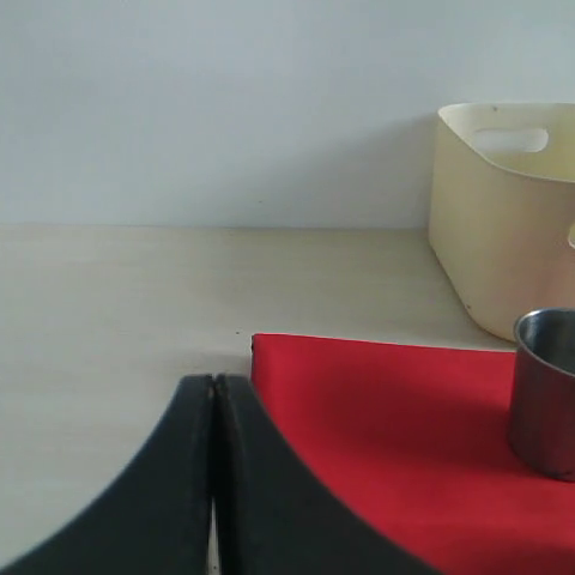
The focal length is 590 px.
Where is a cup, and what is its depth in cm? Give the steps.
Location: (557, 393)
Edges: (553, 308), (553, 478)
Apparent span = 478 - 308 = 170 px
Real span ~ 10.4 cm
Depth = focal length * real span / apparent span = 590 * 10.4 / 170 = 36.1 cm
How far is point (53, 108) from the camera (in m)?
0.662
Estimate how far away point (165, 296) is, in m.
0.566
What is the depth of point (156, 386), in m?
0.446
